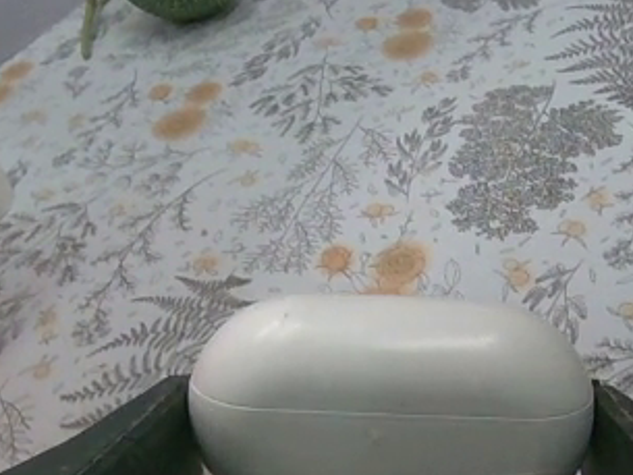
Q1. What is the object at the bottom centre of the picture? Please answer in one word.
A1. Case

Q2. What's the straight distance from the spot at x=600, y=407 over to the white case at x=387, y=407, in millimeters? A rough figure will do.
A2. 37 millimetres.

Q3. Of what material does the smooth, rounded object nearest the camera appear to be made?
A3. Glossy white plastic

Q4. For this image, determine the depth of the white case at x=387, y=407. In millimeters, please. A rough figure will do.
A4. 122 millimetres.

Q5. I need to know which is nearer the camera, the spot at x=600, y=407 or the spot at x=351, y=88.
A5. The spot at x=600, y=407.

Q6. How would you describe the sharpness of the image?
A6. The image is somewhat soft, with fine details appearing slightly blurred.

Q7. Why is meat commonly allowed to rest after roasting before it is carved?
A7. Resting allows the meat to retain more of its juices when it is carved.

